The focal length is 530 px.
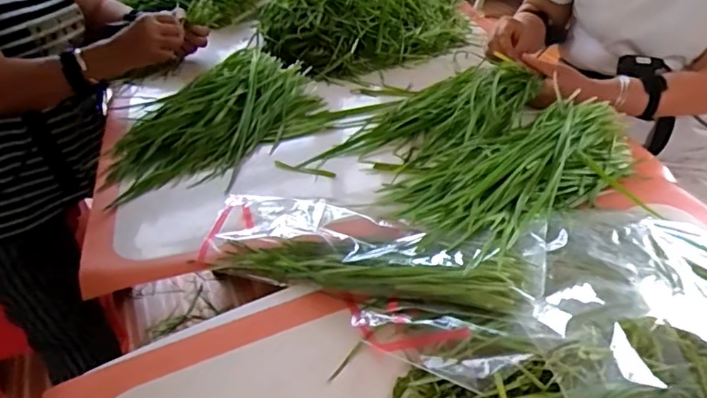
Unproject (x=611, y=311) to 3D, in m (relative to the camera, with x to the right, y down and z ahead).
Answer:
(0.235, 0.103, 0.486)

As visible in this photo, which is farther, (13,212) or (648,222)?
(13,212)

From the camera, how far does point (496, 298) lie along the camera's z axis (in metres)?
0.519

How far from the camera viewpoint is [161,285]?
154.3cm

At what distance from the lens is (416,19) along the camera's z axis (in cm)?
111.9

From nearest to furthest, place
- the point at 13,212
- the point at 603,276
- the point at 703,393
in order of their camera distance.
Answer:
the point at 703,393 < the point at 603,276 < the point at 13,212

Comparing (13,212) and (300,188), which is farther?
(13,212)

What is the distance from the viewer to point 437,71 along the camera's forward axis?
1020 millimetres

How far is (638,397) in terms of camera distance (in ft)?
1.433

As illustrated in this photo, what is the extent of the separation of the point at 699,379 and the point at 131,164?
2.386ft

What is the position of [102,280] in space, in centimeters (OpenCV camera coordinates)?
(-28.6, 9.3, 60.6)

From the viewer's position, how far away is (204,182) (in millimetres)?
770

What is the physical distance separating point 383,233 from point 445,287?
11.7cm

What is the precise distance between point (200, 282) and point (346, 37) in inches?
36.08

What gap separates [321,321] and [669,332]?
1.059ft

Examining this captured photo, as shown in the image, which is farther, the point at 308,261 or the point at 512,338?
the point at 308,261

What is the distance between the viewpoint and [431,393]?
487 mm

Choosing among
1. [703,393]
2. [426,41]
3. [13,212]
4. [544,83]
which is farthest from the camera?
[426,41]

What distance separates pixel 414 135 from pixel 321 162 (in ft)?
0.504

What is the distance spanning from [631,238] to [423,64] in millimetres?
581

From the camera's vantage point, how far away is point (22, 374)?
50.68 inches

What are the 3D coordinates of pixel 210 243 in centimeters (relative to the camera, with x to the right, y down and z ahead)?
(-17.1, 5.3, 63.9)

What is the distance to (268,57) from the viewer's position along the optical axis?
0.946 m
